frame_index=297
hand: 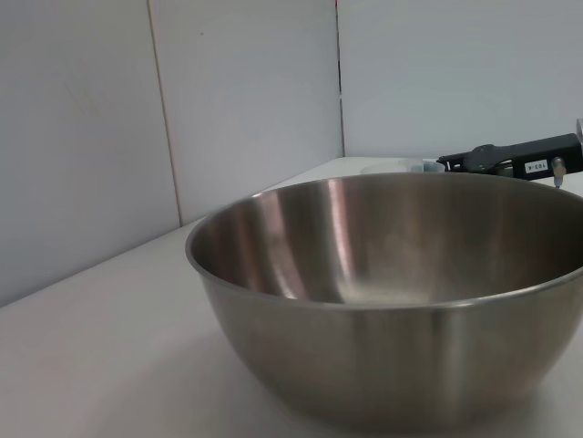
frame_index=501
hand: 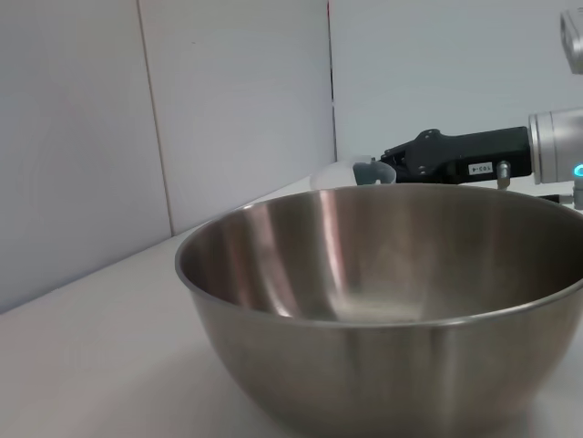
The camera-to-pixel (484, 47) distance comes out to 759 mm.
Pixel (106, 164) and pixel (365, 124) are 469 mm apart.
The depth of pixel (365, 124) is 889 mm.
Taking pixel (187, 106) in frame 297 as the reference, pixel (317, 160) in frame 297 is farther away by 244 mm.
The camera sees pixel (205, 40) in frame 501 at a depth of 642 mm.
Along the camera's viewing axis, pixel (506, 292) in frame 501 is 339 mm out.
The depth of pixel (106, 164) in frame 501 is 546 mm.
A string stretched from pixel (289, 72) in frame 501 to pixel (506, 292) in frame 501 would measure 534 mm.
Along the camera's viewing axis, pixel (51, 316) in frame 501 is 455 mm out.
